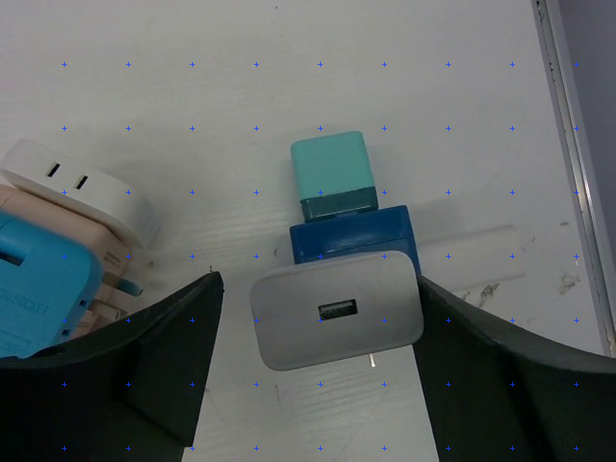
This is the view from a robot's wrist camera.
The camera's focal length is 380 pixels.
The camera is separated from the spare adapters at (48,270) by 0.145 m.
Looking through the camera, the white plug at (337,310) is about 0.121 m away.
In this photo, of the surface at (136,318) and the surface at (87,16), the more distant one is the surface at (87,16).
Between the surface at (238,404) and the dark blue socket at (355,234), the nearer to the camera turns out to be the dark blue socket at (355,234).
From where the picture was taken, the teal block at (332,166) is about 0.200 m away.
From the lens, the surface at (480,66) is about 0.261 m away.
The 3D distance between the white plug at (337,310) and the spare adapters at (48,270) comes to 0.114 m.
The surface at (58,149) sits 0.220 m from the camera.
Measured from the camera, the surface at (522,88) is 0.264 m away.
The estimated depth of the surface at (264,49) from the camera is 0.241 m.
